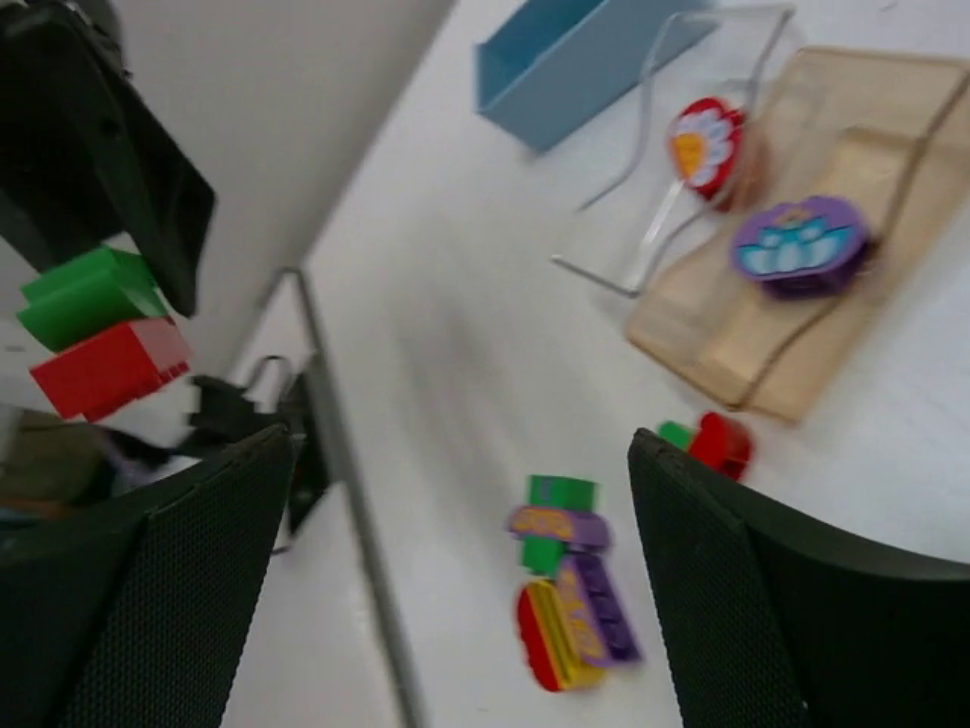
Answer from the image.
- required lateral move for the light blue bin located at (564, 56): right
- hand lateral shift for the red lego located at (115, 367): left by 110 millimetres
